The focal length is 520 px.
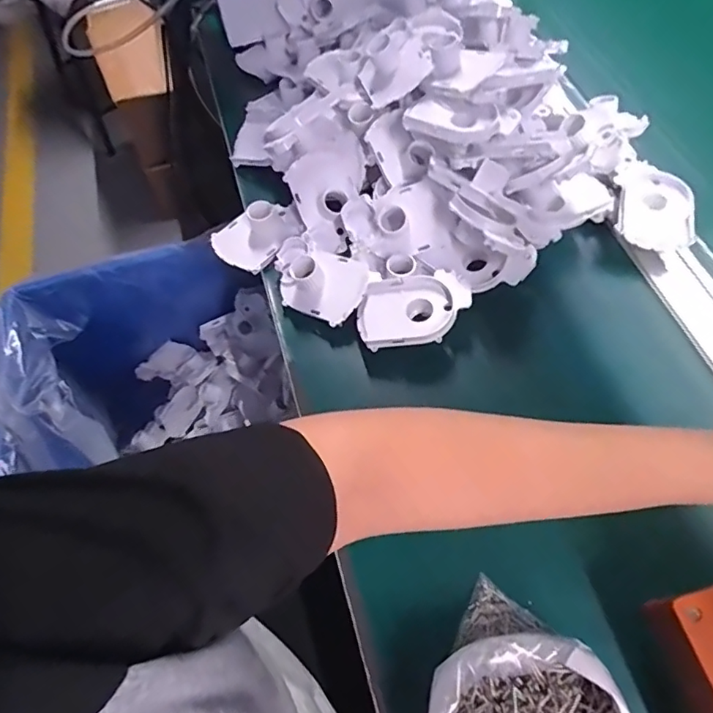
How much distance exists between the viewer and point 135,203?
1.790 m

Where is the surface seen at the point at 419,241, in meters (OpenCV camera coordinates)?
(0.060, -0.109, 0.492)

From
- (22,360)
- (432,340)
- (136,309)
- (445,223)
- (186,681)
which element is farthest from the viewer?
(136,309)

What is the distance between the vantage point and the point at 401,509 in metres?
0.300

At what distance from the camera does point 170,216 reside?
153.3 centimetres

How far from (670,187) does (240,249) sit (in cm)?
42.5

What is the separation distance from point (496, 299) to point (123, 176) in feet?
5.333

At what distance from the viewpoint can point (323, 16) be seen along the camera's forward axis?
64.0 cm

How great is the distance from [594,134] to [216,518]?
502 millimetres

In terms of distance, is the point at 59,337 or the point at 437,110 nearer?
the point at 437,110

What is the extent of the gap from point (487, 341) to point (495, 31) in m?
0.341

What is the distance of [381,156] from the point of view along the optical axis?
0.513 metres

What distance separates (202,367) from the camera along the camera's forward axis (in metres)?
0.868

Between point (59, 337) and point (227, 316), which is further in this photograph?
point (227, 316)

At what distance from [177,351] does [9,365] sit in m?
0.267

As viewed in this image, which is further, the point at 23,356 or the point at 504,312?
the point at 23,356

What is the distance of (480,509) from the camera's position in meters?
0.302

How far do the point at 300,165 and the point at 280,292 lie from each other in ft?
0.428

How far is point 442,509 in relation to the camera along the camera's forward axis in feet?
0.993

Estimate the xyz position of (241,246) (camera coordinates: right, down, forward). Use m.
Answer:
(-0.116, -0.111, 0.527)

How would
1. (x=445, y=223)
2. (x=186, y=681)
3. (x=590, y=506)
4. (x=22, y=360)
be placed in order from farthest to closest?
(x=22, y=360)
(x=445, y=223)
(x=590, y=506)
(x=186, y=681)

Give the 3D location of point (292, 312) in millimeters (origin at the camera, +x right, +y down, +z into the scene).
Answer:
(-61, -41, 496)

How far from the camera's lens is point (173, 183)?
1425 millimetres
